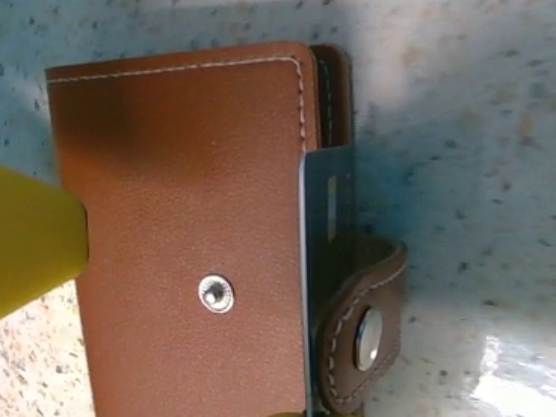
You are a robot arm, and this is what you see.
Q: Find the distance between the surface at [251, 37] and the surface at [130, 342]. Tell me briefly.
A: Best guess: 7.8 cm.
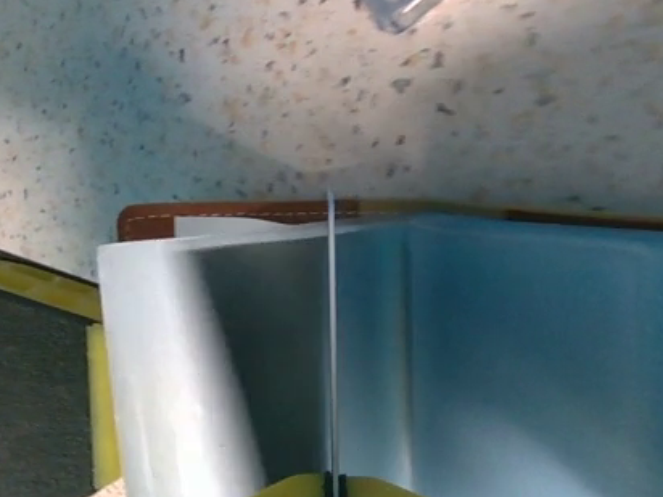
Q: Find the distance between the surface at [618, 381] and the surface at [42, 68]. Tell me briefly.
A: Best guess: 20.8 cm.
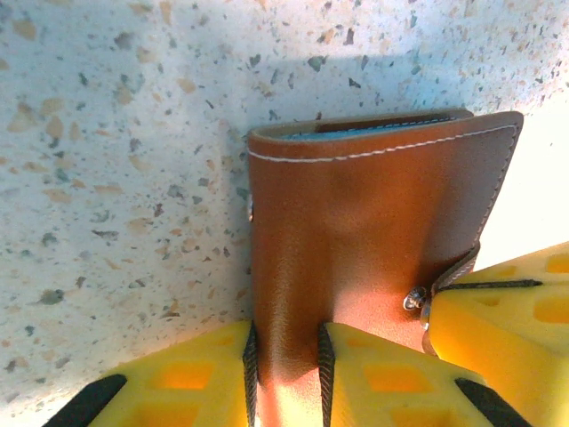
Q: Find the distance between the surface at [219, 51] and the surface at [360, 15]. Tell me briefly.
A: Best guess: 3.4 cm.
